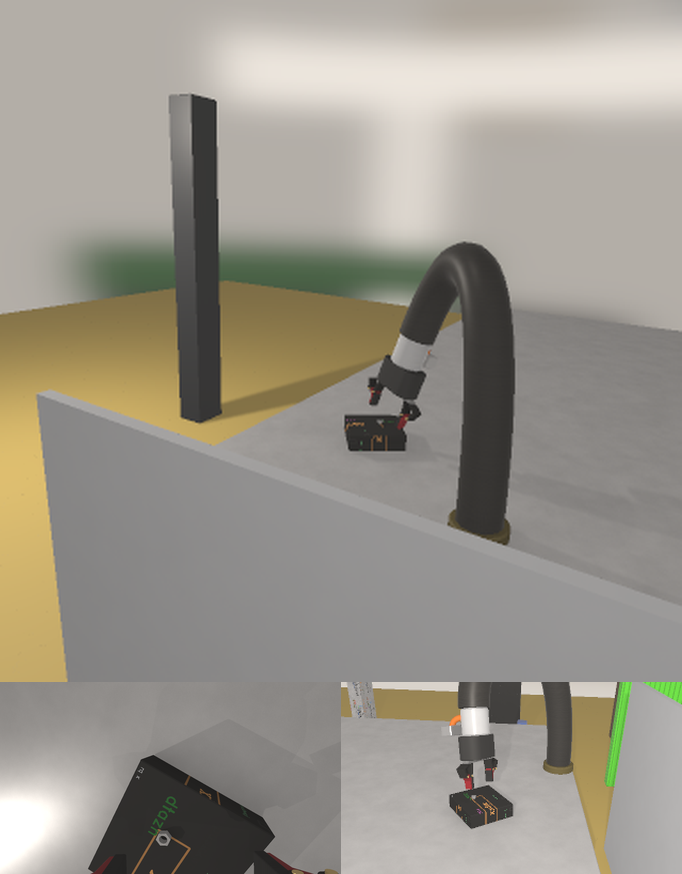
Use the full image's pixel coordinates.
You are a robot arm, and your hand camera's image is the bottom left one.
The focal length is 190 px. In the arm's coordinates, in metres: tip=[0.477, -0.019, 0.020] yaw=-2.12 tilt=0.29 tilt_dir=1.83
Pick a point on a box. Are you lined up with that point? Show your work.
Box: pixel (190, 821)
Going straight down, the gripper lands at: (193, 843)
Offset right in the image ~ -0.002 m
Offset up in the image ~ 0.018 m
Image right, in the arm's axes = (cos(yaw), sin(yaw)) = (cos(-2.12), sin(-2.12)) = (-0.522, -0.853)
Image up, in the arm's axes = (-sin(yaw), cos(yaw)) = (0.853, -0.522)
Move = offset right * image right + offset up * image up = -0.002 * (-0.522, -0.853) + 0.018 * (0.853, -0.522) = (0.016, -0.008) m
New position = tip + move = (0.477, -0.019) + (0.016, -0.008) = (0.493, -0.027) m
Length of the move = sqrt(0.016**2 + (-0.008)**2) = 0.018 m
Lined up (within 0.02 m)? 0.018 < 0.02, so yes
